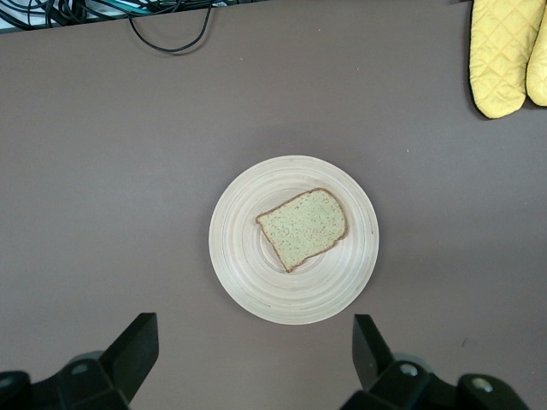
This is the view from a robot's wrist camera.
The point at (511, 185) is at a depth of 614 mm.
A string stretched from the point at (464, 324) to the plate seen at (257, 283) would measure 399 mm.
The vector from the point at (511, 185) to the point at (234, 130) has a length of 530 mm.
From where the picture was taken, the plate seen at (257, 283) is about 609 mm away.
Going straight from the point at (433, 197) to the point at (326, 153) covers 219 mm.
